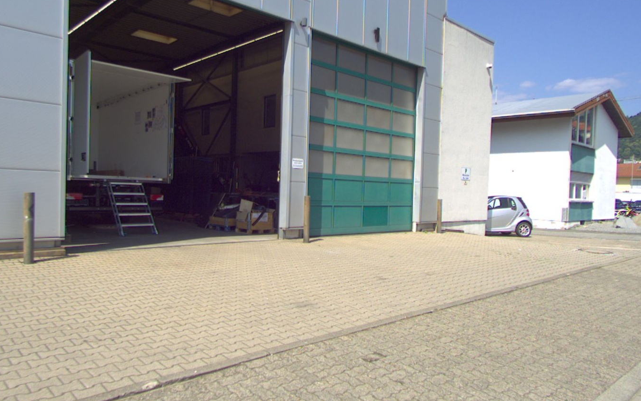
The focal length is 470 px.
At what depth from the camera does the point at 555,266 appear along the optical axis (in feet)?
32.3

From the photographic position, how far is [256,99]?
70.9ft

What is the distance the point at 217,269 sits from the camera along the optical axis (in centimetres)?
701

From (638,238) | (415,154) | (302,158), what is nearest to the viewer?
(302,158)

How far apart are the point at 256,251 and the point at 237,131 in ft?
47.5

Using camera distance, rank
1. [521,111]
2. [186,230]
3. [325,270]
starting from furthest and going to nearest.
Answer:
[521,111] > [186,230] > [325,270]

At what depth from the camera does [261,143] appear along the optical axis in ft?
70.0

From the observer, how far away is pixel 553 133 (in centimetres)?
2385

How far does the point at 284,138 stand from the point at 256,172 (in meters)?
12.9

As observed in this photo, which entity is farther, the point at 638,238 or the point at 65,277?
the point at 638,238

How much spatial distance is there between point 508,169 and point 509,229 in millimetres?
7522

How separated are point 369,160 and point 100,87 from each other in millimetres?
7689

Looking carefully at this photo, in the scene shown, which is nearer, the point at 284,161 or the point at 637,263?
the point at 284,161

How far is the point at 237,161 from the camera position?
22597mm

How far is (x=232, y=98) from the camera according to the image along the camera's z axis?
22.6m

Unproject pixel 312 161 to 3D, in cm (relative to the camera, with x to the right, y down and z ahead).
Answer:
(-22, -90, 1138)

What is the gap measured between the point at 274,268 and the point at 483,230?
1164 cm

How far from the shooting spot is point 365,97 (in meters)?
12.7

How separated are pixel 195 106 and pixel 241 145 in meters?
4.87

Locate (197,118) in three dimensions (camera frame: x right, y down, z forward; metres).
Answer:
(-6.67, -4.27, 25.19)

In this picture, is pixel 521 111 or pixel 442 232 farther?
pixel 521 111

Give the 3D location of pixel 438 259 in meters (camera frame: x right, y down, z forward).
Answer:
(2.32, 1.12, 9.66)

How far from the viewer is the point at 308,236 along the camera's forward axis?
10.5m
